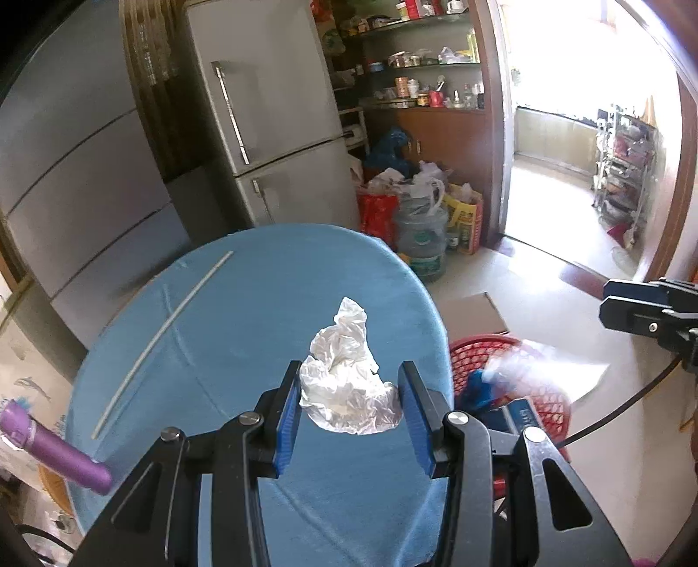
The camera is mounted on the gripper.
Input: Guess how far the surface at (377, 137) is from the lens. Round it. Spell it out.
Output: one hundred forty-four centimetres
Input: Give me the range from the camera to the crumpled wrapper at (349, 393). Round it. Spell it out.
Output: ten centimetres
Input: Depth check: which is nearer the camera, the surface at (397, 152) or the blue table at (244, 314)?
Output: the blue table at (244, 314)
